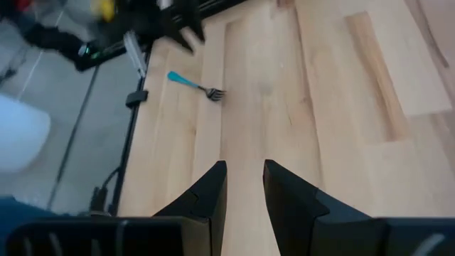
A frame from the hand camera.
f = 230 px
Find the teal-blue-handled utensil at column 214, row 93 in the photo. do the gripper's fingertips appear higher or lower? The gripper's fingertips are lower in the photo.
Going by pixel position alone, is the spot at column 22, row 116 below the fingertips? No.
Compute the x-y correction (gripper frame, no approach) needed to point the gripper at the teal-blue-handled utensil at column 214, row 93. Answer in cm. The gripper should go 3.0 centimetres to the left and 2.6 centimetres down.
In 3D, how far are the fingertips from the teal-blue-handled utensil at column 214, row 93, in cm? The gap is 29.6 centimetres.
